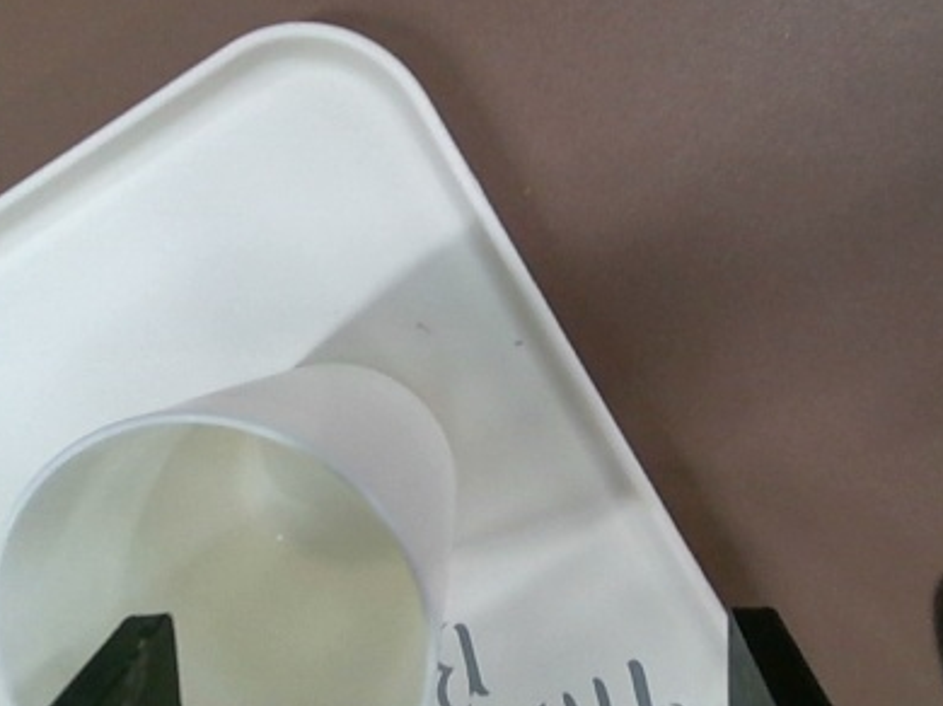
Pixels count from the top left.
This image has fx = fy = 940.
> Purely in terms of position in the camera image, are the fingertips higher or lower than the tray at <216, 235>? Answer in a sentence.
In the camera image, the fingertips appear lower than the tray at <216, 235>.
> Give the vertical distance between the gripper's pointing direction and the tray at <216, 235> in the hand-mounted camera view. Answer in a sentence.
Moving 2.5 inches up aligns it.
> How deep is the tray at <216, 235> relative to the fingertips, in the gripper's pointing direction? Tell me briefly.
3.0 inches.
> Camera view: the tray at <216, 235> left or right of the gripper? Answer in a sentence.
For the tray at <216, 235>, it's left.
